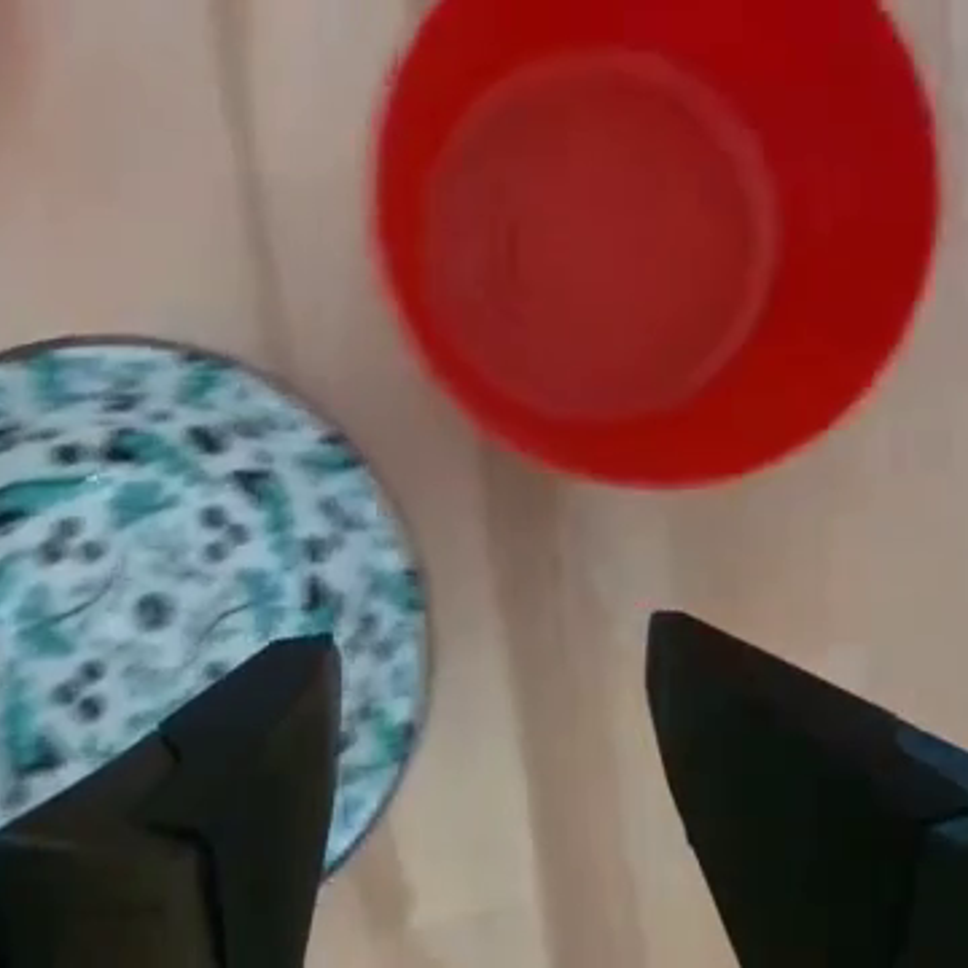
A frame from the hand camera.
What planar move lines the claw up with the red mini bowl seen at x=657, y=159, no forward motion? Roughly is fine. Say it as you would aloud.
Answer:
Right by fifty-three millimetres / up by sixty millimetres.
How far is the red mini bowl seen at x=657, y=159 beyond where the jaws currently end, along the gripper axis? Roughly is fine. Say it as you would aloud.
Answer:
One hundred thirty-nine millimetres.
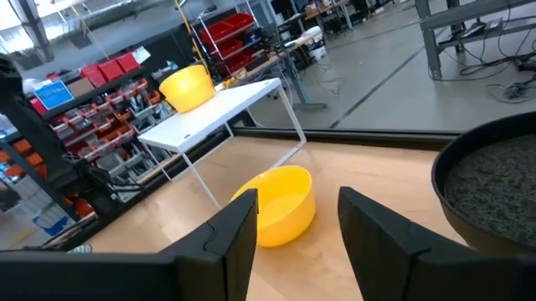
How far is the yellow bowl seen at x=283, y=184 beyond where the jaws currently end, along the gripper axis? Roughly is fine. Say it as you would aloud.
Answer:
Two hundred fifty-two millimetres.
